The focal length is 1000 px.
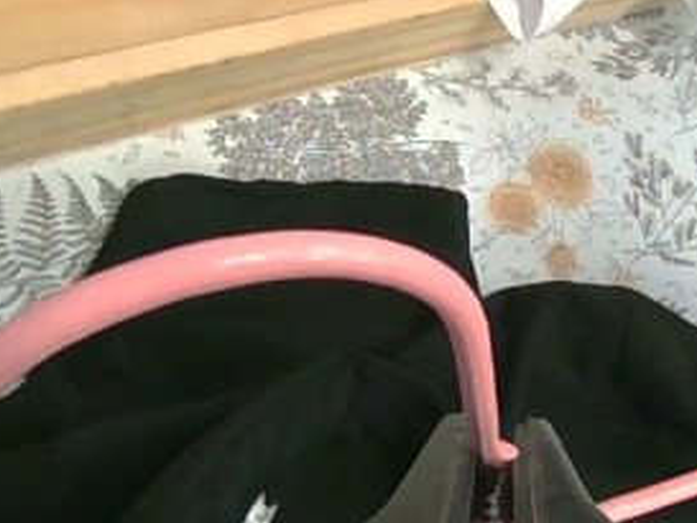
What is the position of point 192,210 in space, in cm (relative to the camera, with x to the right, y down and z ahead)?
(-6.8, -2.2, 46.4)

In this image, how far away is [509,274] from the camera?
51.3 cm

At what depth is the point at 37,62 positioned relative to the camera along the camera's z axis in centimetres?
48.0

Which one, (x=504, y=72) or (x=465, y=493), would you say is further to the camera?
(x=504, y=72)

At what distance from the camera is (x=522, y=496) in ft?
0.356

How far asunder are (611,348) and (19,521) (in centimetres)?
27.3

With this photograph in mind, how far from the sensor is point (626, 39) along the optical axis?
0.610 meters

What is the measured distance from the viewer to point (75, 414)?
375 mm

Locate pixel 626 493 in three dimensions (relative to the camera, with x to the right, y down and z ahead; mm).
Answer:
(125, 105, 432)

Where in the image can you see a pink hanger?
(205,271)

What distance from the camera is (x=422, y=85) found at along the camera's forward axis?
1.792 ft

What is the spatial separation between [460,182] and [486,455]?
405 millimetres

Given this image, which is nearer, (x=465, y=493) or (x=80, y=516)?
(x=465, y=493)

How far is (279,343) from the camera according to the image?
1.365 ft

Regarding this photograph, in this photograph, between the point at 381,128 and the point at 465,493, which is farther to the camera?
the point at 381,128

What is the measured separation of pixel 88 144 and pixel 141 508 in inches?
7.51

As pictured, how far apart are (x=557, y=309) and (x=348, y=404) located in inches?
4.87

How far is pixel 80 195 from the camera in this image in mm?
464
